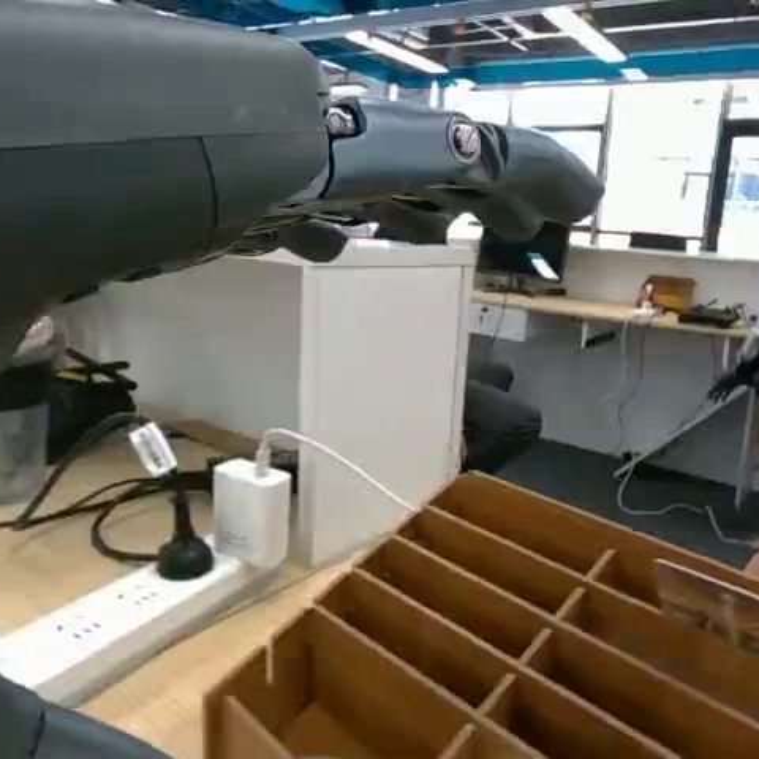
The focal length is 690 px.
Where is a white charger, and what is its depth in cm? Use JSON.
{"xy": [252, 490], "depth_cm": 45.9}
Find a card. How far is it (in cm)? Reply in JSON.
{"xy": [755, 623], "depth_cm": 24.0}
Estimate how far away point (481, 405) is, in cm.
179.6
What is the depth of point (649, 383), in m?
2.696
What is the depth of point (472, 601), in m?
0.309
